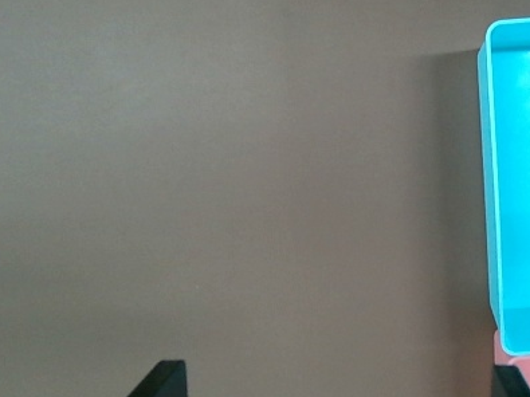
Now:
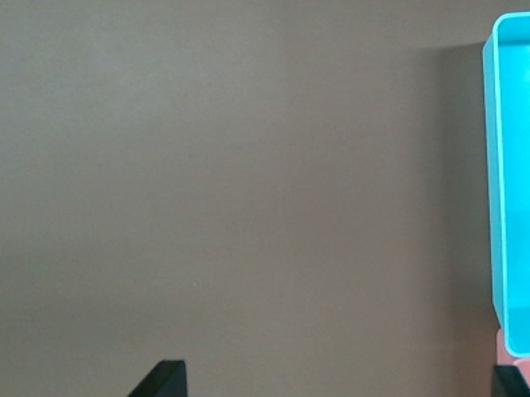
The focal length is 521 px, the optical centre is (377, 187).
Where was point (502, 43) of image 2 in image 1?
[495, 49]
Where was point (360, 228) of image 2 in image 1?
[359, 231]
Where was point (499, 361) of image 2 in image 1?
[497, 361]
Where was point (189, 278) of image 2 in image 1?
[192, 281]
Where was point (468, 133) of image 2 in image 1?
[464, 138]
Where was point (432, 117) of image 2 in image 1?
[429, 122]
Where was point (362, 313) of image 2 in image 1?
[362, 315]
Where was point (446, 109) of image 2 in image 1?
[442, 114]
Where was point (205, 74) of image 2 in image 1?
[208, 82]
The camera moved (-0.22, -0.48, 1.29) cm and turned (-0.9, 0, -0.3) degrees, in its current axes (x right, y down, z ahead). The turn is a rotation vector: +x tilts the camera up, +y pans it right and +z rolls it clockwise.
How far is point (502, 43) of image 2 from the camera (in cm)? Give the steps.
Match in image 1: (495, 49)
Lens distortion: small
Without the rotation = (495, 49) rotated by (0.9, 0, 0.3) degrees = (496, 41)
Disparity in x = 496 - 502 = -6 px, too small to triangulate
Estimated depth ≈ 55.9 cm
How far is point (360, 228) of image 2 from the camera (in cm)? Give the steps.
Match in image 1: (359, 231)
Lens distortion: small
Without the rotation = (359, 231) rotated by (0.9, 0, 0.3) degrees = (359, 223)
Disparity in y = 223 - 228 = -5 px, too small to triangulate
Estimated depth ≈ 58.6 cm
